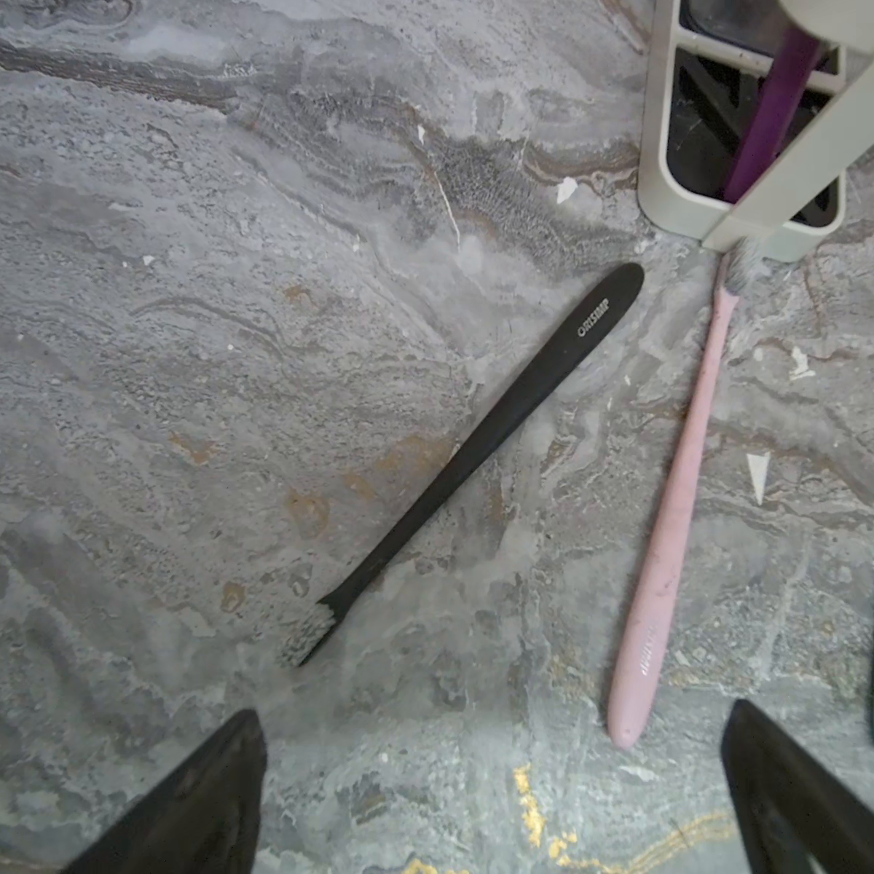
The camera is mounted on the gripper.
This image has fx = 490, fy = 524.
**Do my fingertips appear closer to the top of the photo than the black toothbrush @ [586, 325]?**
No.

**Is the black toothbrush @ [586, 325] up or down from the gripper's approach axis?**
Up.

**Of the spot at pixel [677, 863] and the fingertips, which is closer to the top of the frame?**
The fingertips.

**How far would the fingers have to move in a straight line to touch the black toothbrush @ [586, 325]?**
About 5.2 in.

